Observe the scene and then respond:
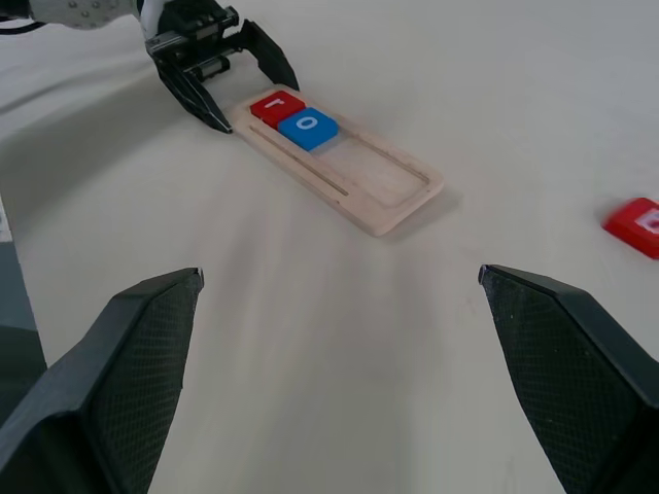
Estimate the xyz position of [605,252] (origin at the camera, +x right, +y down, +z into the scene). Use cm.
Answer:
(15.9, 0.3, 22.6)

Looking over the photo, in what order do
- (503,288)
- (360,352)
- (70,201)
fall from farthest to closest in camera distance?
(70,201) → (360,352) → (503,288)

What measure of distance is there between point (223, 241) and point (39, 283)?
0.11 metres

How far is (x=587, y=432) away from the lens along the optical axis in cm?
6.4

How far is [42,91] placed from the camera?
1.257 feet

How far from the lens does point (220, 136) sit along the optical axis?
321 mm

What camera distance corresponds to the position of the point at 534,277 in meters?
0.09

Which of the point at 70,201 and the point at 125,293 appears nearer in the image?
the point at 125,293

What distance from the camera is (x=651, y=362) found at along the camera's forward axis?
0.198ft

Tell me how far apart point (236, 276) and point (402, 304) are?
9.5 centimetres

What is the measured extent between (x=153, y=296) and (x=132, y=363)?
14 mm

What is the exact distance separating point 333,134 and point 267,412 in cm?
20.1

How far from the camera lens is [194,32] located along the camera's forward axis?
30.9 cm

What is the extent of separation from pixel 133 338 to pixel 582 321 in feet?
0.24

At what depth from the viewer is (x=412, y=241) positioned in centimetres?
24.1

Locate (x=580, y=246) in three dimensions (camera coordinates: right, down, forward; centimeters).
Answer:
(14.7, 0.0, 23.0)

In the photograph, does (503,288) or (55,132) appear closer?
(503,288)

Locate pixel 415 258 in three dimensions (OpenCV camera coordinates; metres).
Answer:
(0.053, 0.007, 0.232)

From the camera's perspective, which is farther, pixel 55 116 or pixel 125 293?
pixel 55 116

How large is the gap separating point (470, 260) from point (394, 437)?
4.26 inches

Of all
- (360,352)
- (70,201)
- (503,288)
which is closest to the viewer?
(503,288)

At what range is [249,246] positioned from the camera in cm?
25.0

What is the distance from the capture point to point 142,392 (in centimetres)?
6.8
